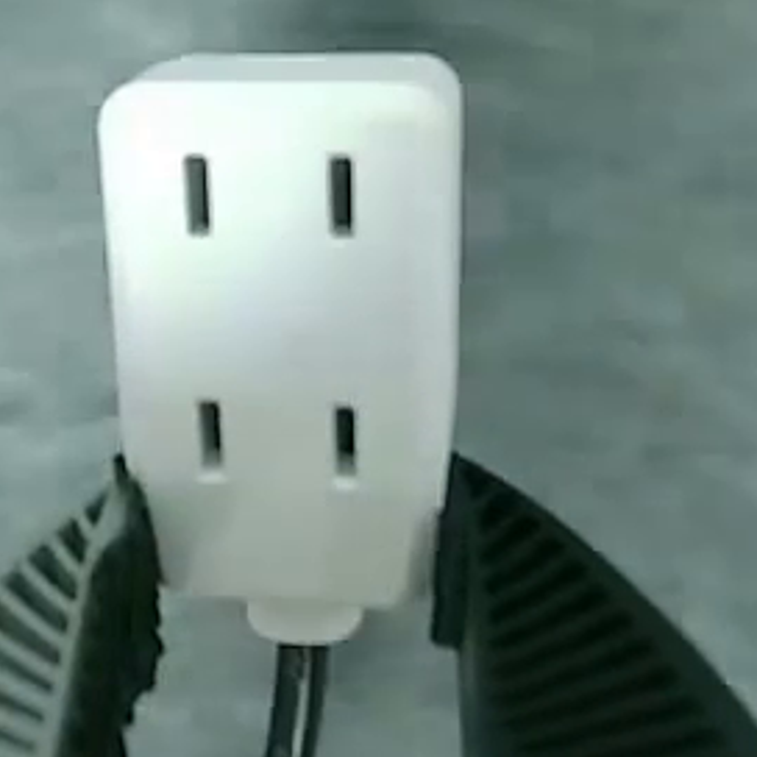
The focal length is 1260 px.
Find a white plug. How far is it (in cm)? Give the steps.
Position in the image: (279, 187)
Opposite edges: (115, 349), (457, 349)
Apparent size = 457 - 115 = 342 px
Physical size ≈ 3.0 cm
Distance = focal length * physical size / apparent size = 1260 * 3.0 / 342 = 11.1 cm
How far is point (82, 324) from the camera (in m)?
0.148
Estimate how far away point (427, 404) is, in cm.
11.1
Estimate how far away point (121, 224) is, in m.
0.108
